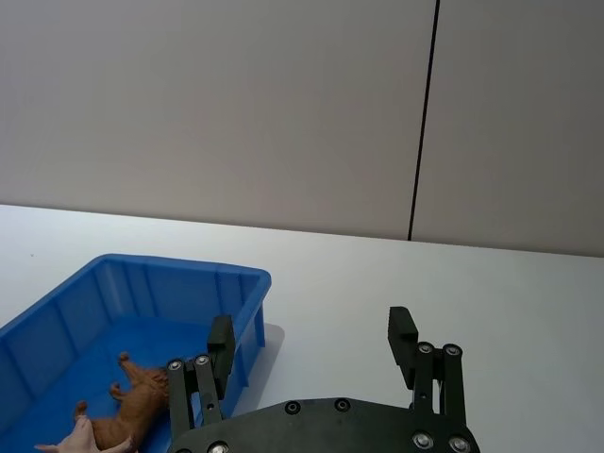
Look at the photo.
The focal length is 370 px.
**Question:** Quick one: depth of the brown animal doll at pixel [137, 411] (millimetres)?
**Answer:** 258 mm

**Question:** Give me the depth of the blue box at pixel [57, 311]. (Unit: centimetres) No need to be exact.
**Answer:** 31 cm

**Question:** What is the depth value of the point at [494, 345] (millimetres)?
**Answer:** 348 mm

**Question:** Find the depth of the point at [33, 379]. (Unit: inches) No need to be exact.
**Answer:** 11 in

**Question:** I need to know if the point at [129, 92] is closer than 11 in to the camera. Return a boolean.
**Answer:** False

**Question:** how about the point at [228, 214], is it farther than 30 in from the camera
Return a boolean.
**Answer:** False

